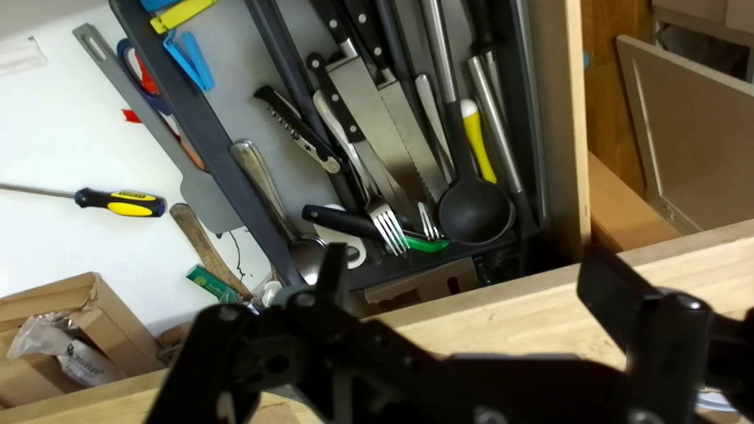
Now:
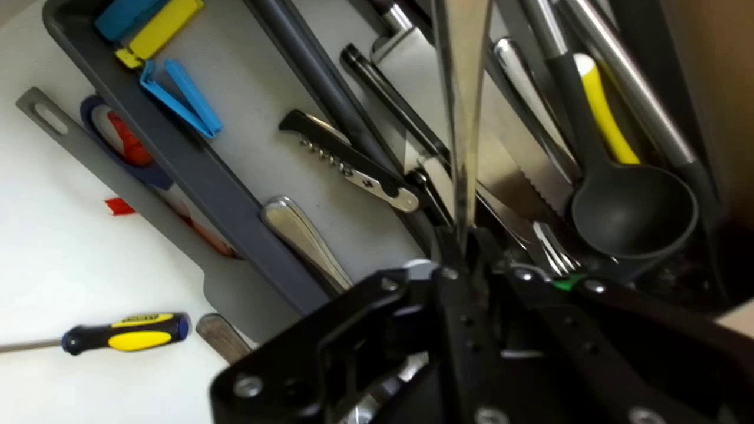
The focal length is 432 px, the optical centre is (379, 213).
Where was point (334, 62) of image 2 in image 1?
[302, 61]
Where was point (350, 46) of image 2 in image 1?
[314, 53]
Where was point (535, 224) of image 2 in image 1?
[419, 202]
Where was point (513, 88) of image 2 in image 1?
[423, 109]
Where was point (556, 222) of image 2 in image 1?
[432, 205]
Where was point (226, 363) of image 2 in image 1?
[186, 238]
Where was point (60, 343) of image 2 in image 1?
[73, 196]
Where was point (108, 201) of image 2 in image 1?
[124, 111]
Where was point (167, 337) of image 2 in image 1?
[149, 212]
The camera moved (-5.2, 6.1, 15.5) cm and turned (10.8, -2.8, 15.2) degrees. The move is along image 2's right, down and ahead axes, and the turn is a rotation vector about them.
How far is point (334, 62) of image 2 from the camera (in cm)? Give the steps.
Same point in image 1: (302, 61)
Lens distortion: small
With the camera's turn undone = (302, 61) rotated by (-10.8, 2.8, -15.2) degrees = (301, 169)
Disparity in y = 169 - 62 = 107 px
Pixels from centre = 169 - 213 = -44 px
Depth = (focal length * move down - pixels from centre * move ahead) / disparity = (432 * 6.1 - (-44) * 15.5) / 107 = (2635.2 - (-682)) / 107 = 3317.2 / 107 = 31.0 cm
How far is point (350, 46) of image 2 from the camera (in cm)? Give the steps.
Same point in image 1: (314, 53)
Lens distortion: small
With the camera's turn undone = (314, 53) rotated by (-10.8, 2.8, -15.2) degrees = (311, 159)
Disparity in y = 159 - 46 = 113 px
Pixels from centre = 159 - 213 = -54 px
Depth = (focal length * move down - pixels from centre * move ahead) / disparity = (432 * 6.1 - (-54) * 15.5) / 113 = (2635.2 - (-837)) / 113 = 3472.2 / 113 = 30.7 cm
